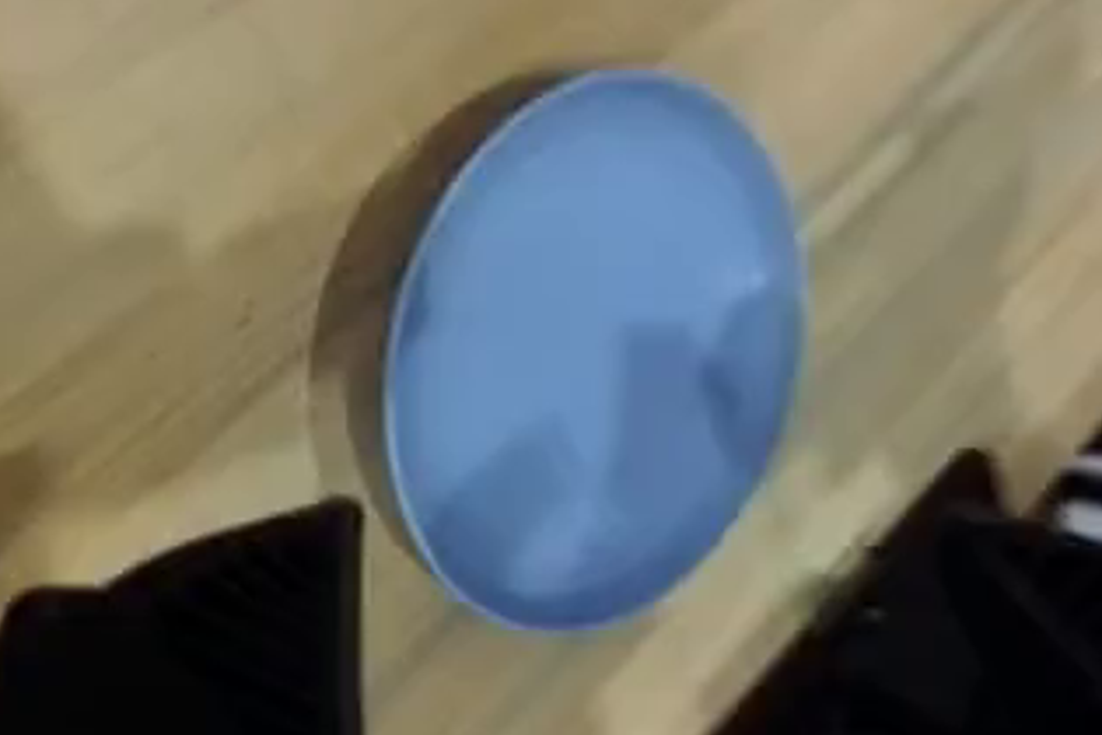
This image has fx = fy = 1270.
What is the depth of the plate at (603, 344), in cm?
39.9
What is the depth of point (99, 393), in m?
0.327
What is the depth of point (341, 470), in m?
0.376
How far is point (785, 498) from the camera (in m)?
0.506
